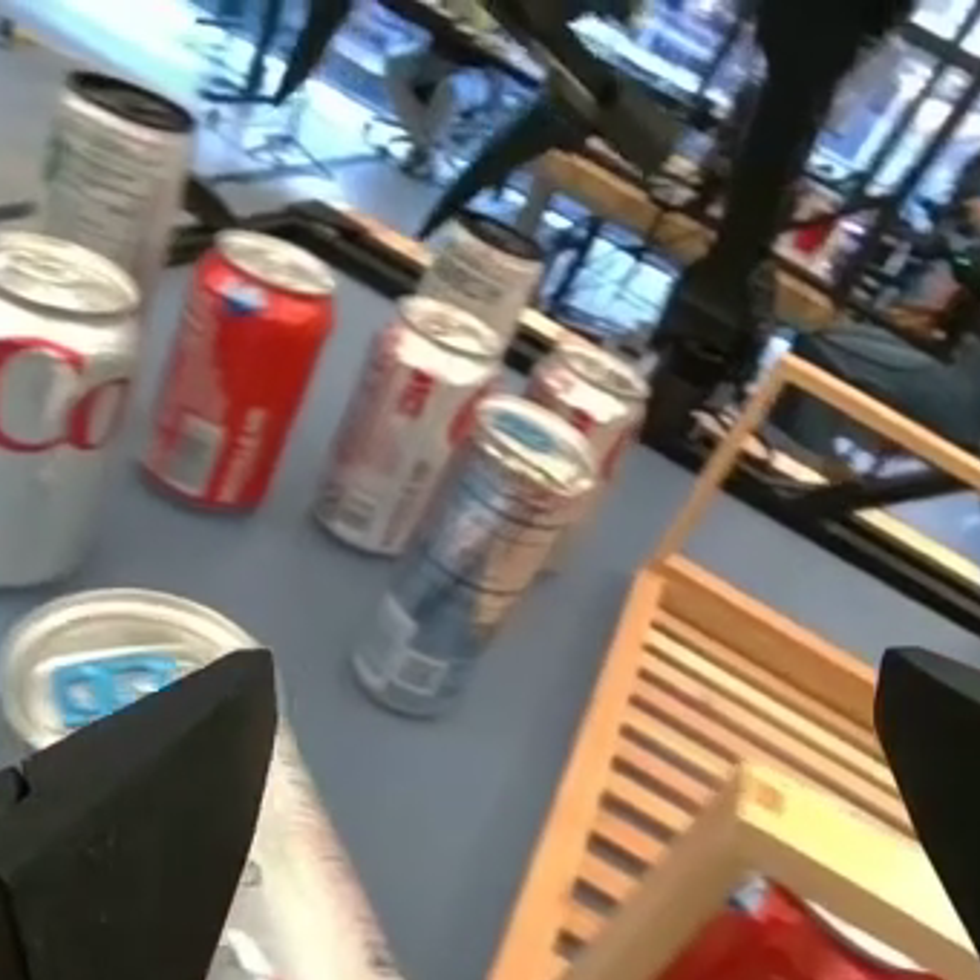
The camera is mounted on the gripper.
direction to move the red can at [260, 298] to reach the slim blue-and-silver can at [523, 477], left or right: right
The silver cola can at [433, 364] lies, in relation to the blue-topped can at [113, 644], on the right side of it in the image.
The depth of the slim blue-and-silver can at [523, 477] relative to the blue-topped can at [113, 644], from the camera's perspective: farther.
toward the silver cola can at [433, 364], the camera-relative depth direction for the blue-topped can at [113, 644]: farther
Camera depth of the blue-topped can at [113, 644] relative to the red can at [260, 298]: closer.
